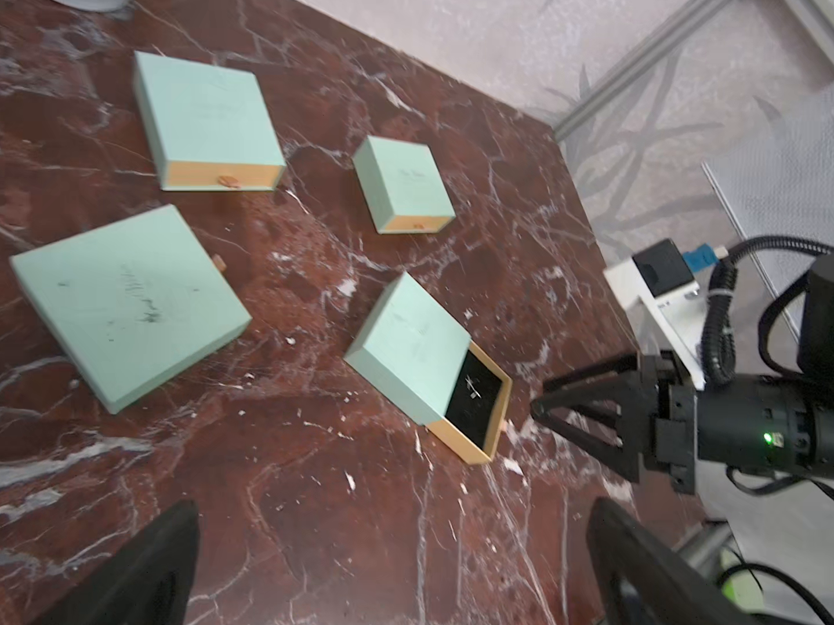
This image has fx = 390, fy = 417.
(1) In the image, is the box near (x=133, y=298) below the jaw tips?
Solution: no
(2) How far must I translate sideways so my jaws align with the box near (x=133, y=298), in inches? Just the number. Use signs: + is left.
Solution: 6.1
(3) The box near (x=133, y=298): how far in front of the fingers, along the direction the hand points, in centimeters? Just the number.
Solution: 14.7
